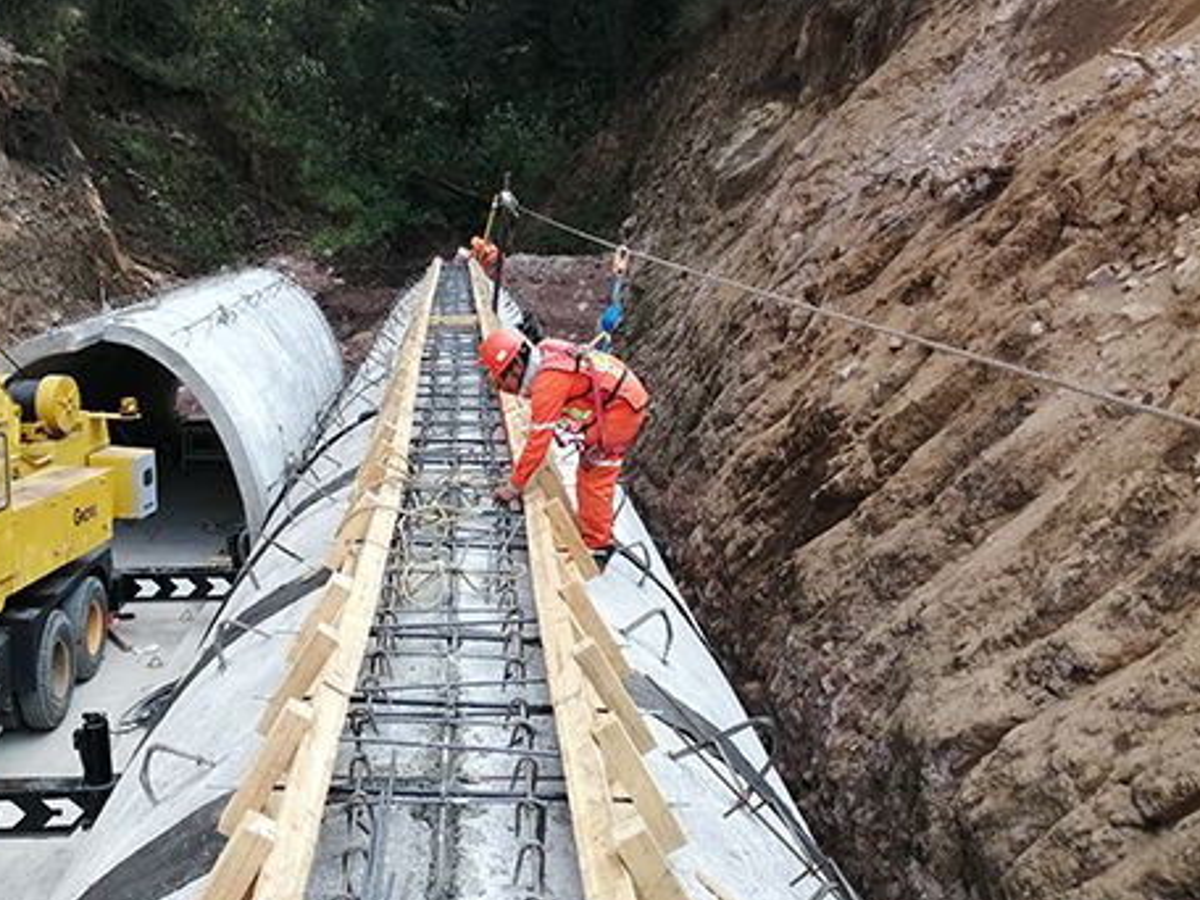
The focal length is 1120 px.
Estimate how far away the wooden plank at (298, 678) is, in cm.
400.0
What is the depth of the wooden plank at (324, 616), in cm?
455.1
